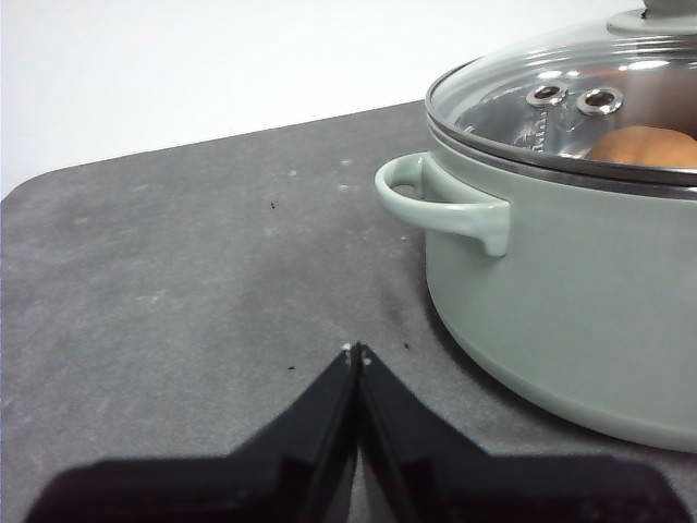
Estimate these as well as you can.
> The orange-brown potato at pixel (643, 147) is how far from the camera (millimetres)? Roughly is fine.
256 millimetres.
> The spot at pixel (427, 198) is how far from the camera (millimetres)? Roughly is fine.
250 millimetres.
> The pot at pixel (566, 295) is how far from the camera (millimetres)? Roughly is fine.
194 millimetres.
> The spot at pixel (65, 84) is how far from the camera (millimetres)? Roughly is fine.
670 millimetres.
> The spot at pixel (430, 352) is how far from the camera (millimetres)? Roughly is fine.
301 millimetres.
